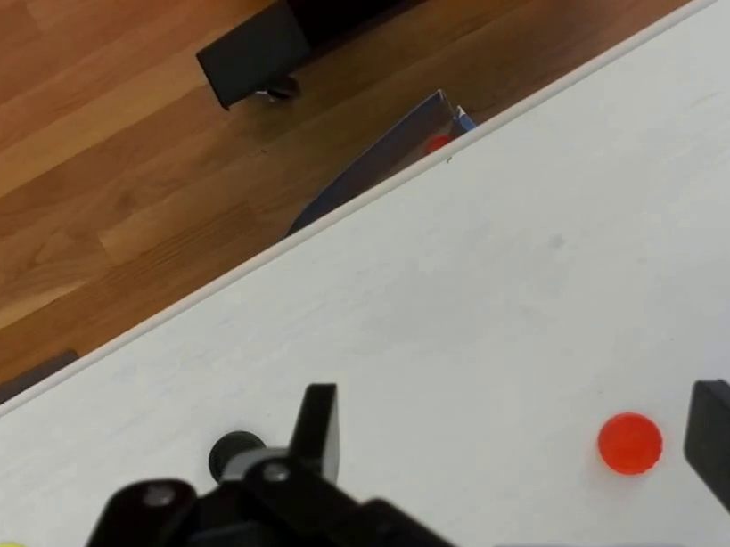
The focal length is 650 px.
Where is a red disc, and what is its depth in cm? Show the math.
Position in the image: (629, 442)
Opposite edges: (597, 443), (662, 443)
Span in the image = 662 − 597 = 65 px
Real span ≈ 3.3 cm
Distance from the camera = focal length × real span / span in the image = 650 × 3.3 / 65 = 33.0 cm
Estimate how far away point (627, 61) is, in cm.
31.9
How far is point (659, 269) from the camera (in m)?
0.33
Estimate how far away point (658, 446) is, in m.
0.34
